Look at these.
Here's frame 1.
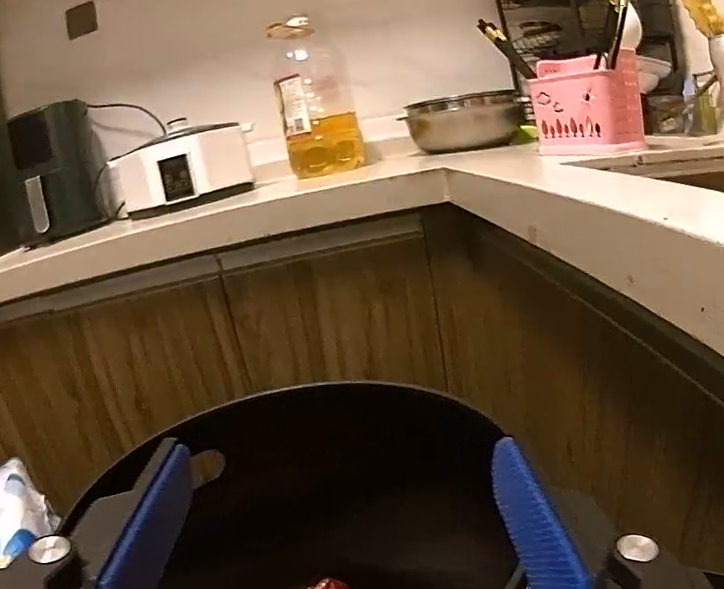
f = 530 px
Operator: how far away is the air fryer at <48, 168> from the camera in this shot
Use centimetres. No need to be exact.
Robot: 97 centimeters
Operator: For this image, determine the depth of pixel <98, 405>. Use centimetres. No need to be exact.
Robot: 78 centimeters
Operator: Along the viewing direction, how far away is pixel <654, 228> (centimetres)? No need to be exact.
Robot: 22 centimeters
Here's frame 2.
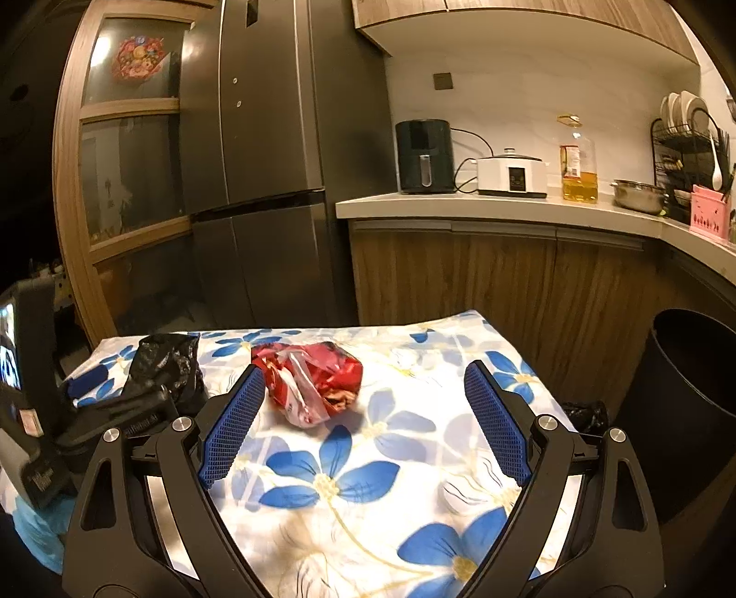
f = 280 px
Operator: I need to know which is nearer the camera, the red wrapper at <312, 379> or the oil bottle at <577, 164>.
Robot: the red wrapper
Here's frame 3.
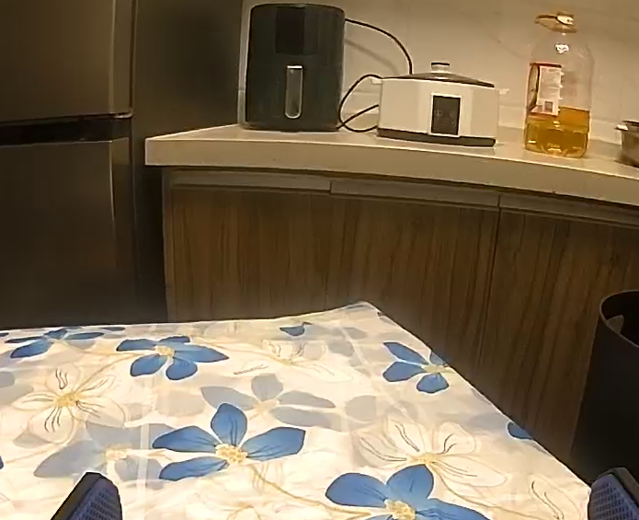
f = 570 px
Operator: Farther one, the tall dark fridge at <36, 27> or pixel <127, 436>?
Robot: the tall dark fridge at <36, 27>
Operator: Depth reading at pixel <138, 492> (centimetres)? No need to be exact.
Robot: 31 centimeters
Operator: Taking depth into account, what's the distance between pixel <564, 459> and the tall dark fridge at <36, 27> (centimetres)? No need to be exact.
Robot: 132 centimeters
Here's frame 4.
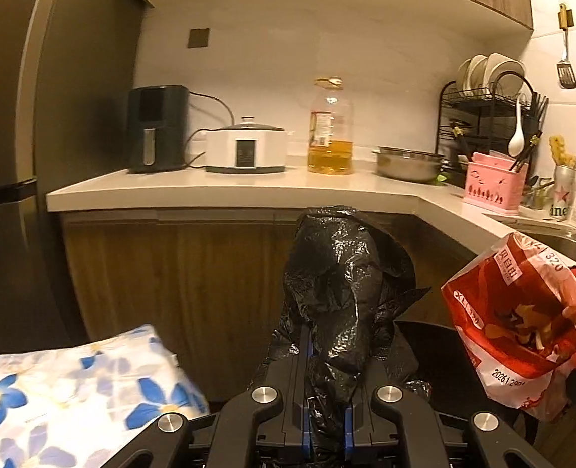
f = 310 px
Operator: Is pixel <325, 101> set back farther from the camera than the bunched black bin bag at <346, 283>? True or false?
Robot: true
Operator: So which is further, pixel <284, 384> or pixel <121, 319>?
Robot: pixel <121, 319>
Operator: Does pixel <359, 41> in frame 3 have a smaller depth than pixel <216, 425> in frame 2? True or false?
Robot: false
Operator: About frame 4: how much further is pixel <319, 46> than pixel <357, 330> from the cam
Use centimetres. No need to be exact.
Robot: 102 centimeters
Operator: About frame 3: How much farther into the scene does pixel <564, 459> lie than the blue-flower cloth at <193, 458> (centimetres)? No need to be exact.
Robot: 70 centimeters
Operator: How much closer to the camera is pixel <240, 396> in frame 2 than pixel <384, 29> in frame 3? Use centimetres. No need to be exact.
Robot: 132 centimeters
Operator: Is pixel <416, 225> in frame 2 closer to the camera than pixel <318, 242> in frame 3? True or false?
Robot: true
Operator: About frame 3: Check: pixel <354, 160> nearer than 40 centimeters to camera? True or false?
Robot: false
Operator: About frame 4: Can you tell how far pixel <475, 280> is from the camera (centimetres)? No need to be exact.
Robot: 13 centimeters
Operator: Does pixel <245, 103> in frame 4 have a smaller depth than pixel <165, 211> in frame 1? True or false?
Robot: false
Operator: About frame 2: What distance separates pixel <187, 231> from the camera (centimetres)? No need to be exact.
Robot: 109 centimeters
